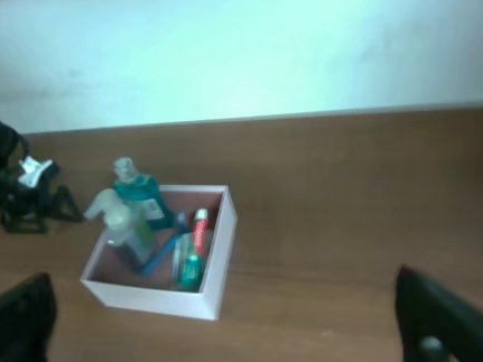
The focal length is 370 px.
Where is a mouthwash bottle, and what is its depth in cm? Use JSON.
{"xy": [136, 184], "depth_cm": 59.8}
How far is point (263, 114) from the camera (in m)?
0.852
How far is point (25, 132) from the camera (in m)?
1.040
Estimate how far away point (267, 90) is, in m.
0.802
